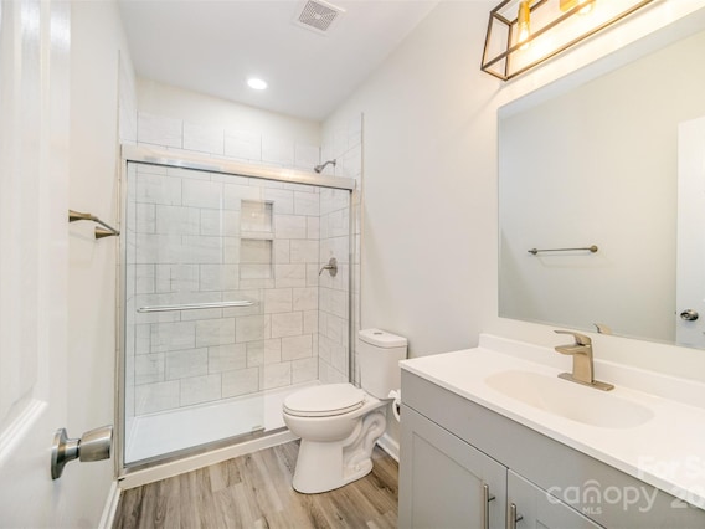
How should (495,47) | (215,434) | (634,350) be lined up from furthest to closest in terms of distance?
(215,434)
(495,47)
(634,350)

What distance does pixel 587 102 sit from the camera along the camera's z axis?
1.08 metres

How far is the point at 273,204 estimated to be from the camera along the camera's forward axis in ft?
8.89

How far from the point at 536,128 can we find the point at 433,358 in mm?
997

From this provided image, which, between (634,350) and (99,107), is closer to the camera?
(634,350)

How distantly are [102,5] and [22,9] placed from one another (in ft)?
4.77

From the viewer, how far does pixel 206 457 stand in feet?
6.45

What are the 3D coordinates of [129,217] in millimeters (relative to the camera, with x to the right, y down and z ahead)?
(-1319, -277, 1983)

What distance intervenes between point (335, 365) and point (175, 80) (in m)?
2.59

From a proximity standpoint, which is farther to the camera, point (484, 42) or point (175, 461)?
point (175, 461)

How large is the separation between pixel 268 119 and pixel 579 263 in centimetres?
275

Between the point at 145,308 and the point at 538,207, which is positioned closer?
the point at 538,207

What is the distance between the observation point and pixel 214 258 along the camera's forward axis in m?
2.40

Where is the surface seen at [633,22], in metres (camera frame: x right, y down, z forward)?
(0.87, -0.74, 0.94)

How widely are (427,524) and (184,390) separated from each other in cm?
199

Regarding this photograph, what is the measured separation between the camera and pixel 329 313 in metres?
2.87

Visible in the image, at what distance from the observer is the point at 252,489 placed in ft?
5.69

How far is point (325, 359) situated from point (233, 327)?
0.86 m

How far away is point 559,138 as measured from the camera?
1177 millimetres

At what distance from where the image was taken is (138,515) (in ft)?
5.17

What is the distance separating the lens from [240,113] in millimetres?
2844

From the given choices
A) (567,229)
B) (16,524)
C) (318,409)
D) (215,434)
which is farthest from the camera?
(215,434)

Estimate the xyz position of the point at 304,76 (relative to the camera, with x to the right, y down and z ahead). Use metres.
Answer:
(-0.34, -1.38, 2.37)
